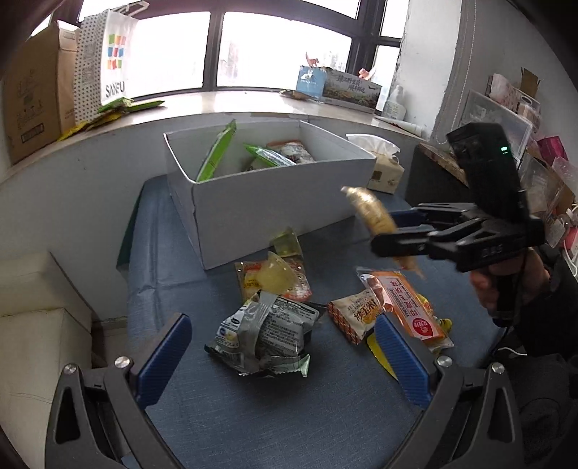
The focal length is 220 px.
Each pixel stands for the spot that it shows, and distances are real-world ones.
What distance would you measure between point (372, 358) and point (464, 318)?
0.201m

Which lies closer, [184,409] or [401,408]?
[184,409]

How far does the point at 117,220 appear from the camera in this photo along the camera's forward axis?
430mm

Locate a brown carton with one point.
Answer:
(32, 108)

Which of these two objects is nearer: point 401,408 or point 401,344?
point 401,344

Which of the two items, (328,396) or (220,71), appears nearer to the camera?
(328,396)

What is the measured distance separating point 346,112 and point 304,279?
67.4 cm

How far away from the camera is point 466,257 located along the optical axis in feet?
0.354

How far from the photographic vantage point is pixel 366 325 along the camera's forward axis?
21.7 centimetres

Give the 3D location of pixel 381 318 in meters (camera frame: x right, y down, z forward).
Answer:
(0.049, 0.035, 0.101)

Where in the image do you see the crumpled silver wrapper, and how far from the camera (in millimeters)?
(267, 332), 161 millimeters

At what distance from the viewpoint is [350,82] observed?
26.58 inches

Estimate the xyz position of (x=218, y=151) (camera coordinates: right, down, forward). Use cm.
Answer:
(-9.2, -13.4, 27.2)

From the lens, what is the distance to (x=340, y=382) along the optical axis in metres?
0.188

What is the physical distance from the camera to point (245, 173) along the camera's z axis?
20.3cm

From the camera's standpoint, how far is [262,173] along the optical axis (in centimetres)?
21.5

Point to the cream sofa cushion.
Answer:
(39, 325)

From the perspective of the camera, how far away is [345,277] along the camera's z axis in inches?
11.34

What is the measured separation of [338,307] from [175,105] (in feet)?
2.012

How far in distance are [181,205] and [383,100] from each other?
1.030 m
